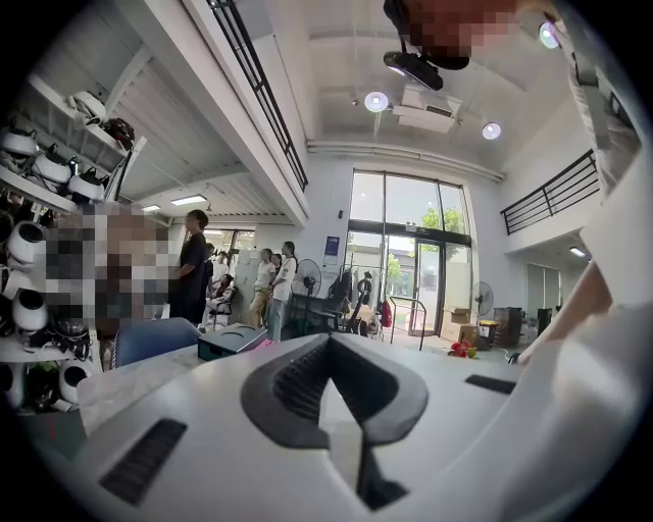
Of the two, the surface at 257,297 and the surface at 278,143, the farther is the surface at 257,297.
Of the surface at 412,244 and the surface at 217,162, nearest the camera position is the surface at 217,162.
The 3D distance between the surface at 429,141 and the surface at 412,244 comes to 3.22 m.
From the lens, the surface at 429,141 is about 3.35 m away.
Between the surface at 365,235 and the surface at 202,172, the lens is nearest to the surface at 202,172.
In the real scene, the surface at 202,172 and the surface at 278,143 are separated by 1.53 m, point to point.
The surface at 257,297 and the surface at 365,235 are 2.72 m apart.
